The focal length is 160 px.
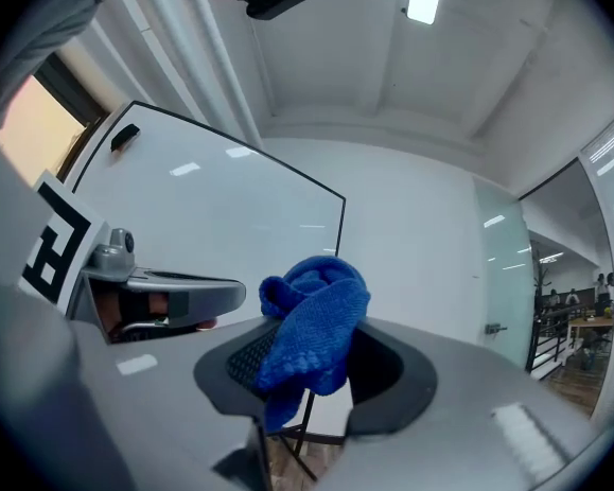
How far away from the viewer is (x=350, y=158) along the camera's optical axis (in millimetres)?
1277

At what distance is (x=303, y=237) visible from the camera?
75.5cm

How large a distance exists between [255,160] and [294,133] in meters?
1.393

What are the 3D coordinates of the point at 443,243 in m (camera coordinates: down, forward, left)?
(-0.004, 1.007, -1.063)

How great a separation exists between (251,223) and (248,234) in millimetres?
51

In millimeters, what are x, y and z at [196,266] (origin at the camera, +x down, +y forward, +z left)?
(81, 524, 403)

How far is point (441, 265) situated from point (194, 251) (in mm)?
1494

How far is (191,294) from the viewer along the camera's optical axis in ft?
0.375

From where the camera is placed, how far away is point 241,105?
73.2cm

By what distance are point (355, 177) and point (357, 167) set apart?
0.399ft

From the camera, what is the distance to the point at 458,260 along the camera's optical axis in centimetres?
96.0

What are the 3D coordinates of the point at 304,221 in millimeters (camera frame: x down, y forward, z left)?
(-118, 765, 11)

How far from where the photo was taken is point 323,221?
82.0 centimetres

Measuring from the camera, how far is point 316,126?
64.57 inches

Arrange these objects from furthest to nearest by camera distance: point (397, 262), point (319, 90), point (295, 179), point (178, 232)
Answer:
point (319, 90), point (397, 262), point (295, 179), point (178, 232)

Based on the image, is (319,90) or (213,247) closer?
(213,247)

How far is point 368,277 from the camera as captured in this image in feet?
3.386

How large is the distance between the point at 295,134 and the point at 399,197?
1397mm

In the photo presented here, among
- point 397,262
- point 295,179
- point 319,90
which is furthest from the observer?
point 319,90

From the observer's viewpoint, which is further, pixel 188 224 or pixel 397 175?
pixel 397 175

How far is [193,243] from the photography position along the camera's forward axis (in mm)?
525

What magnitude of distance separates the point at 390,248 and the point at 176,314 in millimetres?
1182

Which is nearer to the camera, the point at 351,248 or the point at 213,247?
the point at 213,247
